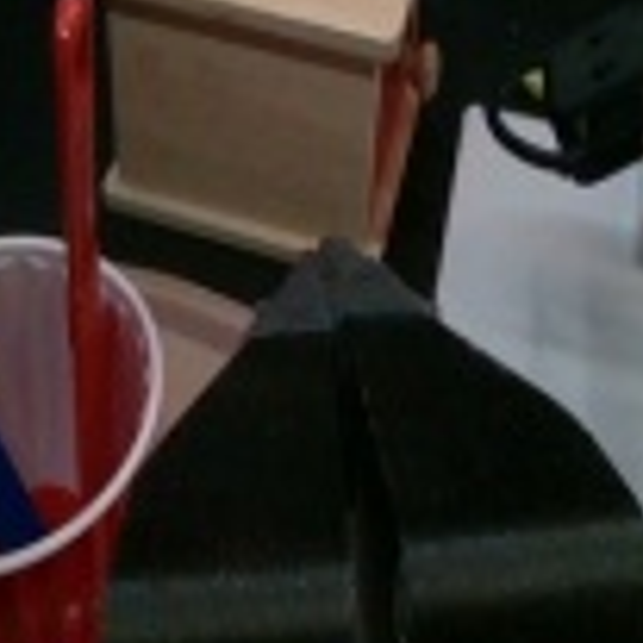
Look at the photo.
How far off is the spot at (483, 246) from the point near (271, 21)? Tell me briefly. Answer: 5.5 inches or so.
how far the spot at (134, 78) from the spot at (3, 221)
Tell me briefly. Answer: Just about 3.8 inches.
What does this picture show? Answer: It shows a black gripper in front of a light wooden object, with a red cup on the left and some black equipment at the upper right.
Is the spot at (483, 246) or is the point near (271, 21) the farther one from the camera? Answer in a sentence. Answer: The spot at (483, 246) is more distant.
Let me check the distance from the spot at (215, 146) to the spot at (627, 383). Answer in a sentence. Answer: It comes to 8.1 inches.
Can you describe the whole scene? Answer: A black gripper reaches up from the bottom of the view, pointing toward a pale wooden object with a reddish part on its right side. On the left is a red plastic cup with a white inside, holding a red stick-like item and something blue. The background is mostly dark, with a whitish surface and a black device on the right.
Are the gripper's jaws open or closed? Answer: The gripper's jaws look closed, with their tips touching.
